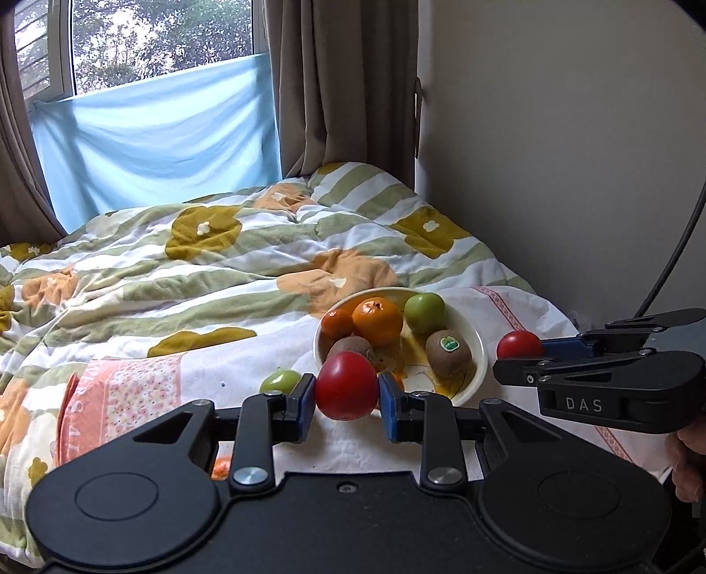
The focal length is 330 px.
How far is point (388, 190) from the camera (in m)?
1.11
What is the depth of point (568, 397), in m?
0.12
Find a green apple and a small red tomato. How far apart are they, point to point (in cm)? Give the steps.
Green apple: at (425, 309), depth ≈ 39.5 cm
Small red tomato: at (347, 391), depth ≈ 13.4 cm
Gap across the image ≈ 10.0 cm
Depth gap = 39.5 - 13.4 = 26.1 cm
Straight-line distance = sqrt(gap across the image^2 + depth gap^2) = sqrt(10.0^2 + 26.1^2) = 28.0 cm
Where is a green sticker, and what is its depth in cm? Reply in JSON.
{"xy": [449, 343], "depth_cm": 35.4}
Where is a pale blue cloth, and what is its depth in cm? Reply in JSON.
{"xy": [180, 136], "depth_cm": 119.3}
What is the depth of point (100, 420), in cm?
30.6
